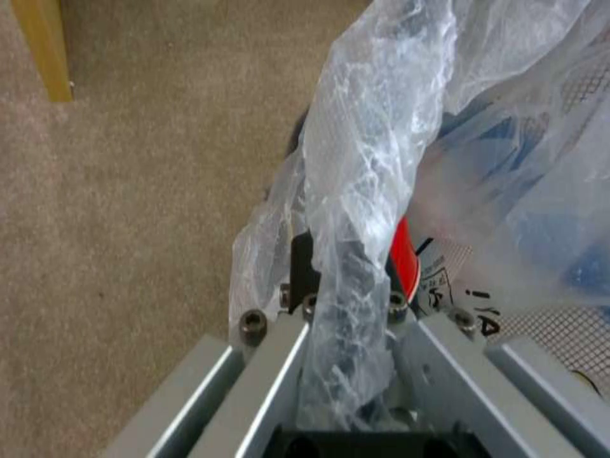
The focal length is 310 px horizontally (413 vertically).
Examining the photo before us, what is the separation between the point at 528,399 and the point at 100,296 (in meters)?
0.44

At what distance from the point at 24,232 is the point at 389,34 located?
1.509ft

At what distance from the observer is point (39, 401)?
33.7 cm

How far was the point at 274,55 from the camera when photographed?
23.81 inches

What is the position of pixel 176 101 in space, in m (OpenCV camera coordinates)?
(-0.206, -0.158, 0.500)

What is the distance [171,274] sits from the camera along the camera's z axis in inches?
16.80

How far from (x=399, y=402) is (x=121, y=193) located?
0.45 meters

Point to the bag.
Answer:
(346, 267)

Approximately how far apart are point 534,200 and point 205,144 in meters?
0.44

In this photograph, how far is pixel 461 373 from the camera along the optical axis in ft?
0.23

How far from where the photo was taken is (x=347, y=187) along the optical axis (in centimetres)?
10.2

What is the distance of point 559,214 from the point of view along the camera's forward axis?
0.20 m

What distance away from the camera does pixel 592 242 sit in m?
0.20

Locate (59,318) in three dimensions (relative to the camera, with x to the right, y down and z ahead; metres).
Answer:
(-0.290, 0.077, 0.365)

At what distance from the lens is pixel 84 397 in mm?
353

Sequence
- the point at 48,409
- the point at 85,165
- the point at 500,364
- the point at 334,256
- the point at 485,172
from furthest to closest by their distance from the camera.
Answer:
1. the point at 85,165
2. the point at 48,409
3. the point at 485,172
4. the point at 334,256
5. the point at 500,364

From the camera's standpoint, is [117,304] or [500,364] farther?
[117,304]

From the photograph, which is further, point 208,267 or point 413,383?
point 208,267
